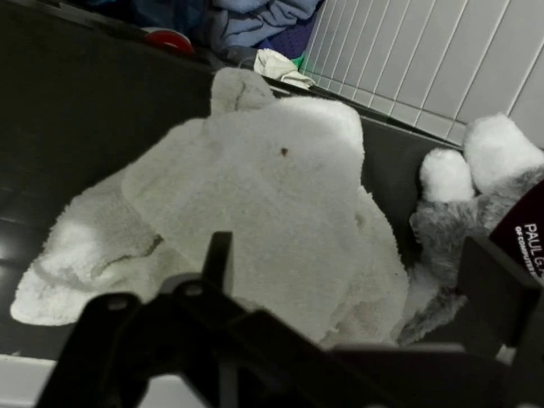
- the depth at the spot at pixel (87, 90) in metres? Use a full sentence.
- The spot at pixel (87, 90) sits 0.219 m from the camera.
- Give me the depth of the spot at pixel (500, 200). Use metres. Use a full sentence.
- The spot at pixel (500, 200) appears at a camera distance of 0.229 m.
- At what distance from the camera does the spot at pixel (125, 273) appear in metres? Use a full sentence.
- The range from the camera to the spot at pixel (125, 273) is 0.222 m.
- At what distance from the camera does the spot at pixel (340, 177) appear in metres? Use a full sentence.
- The estimated depth of the spot at pixel (340, 177) from the camera is 0.193 m.
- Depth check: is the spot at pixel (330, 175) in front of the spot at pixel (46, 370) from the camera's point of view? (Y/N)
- Y
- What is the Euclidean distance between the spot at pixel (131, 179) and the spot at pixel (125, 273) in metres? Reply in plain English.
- Straight-line distance, the spot at pixel (131, 179) to the spot at pixel (125, 273): 0.076 m.
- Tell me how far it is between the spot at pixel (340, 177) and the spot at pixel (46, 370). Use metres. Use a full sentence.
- The real-world distance between the spot at pixel (340, 177) and the spot at pixel (46, 370) is approximately 0.222 m.
